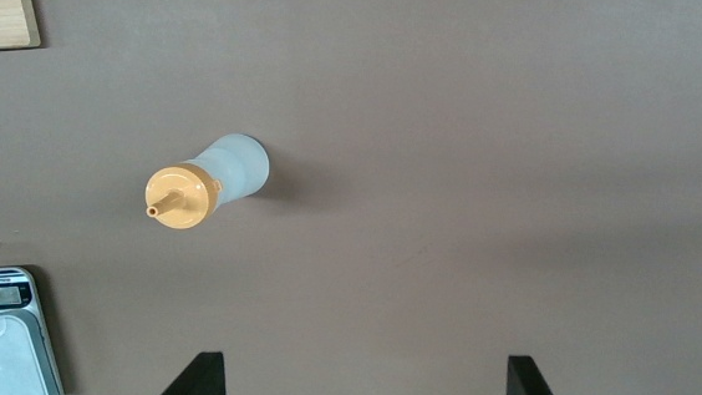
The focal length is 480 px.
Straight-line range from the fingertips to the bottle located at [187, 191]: 11.0 in.
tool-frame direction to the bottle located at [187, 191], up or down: Up.
